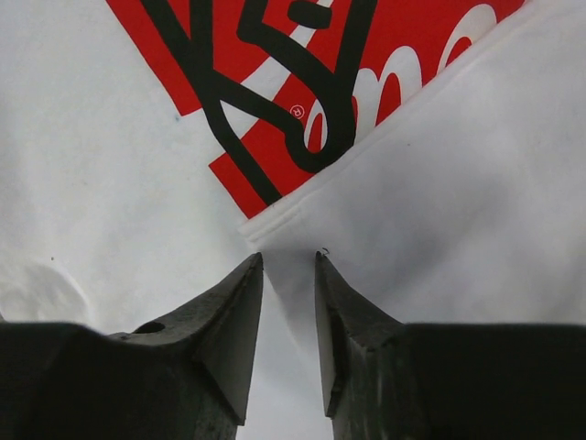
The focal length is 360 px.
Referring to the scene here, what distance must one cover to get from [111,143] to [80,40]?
0.036 metres

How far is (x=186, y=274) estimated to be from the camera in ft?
0.532

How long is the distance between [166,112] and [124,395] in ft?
0.355

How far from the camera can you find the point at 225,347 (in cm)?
8.5

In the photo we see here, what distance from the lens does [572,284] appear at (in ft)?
0.491

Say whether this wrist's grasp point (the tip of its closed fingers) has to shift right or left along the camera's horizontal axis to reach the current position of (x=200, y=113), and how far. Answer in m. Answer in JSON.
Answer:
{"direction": "left", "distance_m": 0.031}

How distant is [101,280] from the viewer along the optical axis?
166 mm

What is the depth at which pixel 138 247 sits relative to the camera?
158 millimetres

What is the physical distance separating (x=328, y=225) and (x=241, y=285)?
0.052m

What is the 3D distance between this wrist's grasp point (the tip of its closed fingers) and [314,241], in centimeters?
1.4

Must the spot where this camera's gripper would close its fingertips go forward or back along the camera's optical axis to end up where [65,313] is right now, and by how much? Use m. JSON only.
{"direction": "forward", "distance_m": 0.027}

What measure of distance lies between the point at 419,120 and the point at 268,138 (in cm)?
5.4

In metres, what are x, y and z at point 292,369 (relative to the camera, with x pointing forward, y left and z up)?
(0.184, 0.004, -0.078)

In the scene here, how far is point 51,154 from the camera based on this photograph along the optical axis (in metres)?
0.141

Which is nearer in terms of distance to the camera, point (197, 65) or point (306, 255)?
point (197, 65)

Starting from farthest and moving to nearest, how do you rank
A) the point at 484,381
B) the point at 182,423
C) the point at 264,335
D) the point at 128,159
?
the point at 264,335
the point at 128,159
the point at 182,423
the point at 484,381

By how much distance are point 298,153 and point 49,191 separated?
105 millimetres

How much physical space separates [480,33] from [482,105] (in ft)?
0.074

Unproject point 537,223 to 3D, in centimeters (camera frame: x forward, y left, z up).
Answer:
(13.9, -9.2, -0.2)

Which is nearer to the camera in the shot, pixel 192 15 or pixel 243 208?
pixel 192 15

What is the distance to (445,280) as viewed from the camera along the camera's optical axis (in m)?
0.154

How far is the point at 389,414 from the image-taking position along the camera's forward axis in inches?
1.65

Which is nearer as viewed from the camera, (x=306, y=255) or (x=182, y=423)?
(x=182, y=423)

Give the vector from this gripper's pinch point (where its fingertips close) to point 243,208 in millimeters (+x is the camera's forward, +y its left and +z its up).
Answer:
(-4, 18, 22)

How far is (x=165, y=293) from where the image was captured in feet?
0.551

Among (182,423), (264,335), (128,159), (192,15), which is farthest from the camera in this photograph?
(264,335)

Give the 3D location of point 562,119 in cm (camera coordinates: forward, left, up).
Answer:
(12.1, -9.0, 3.4)
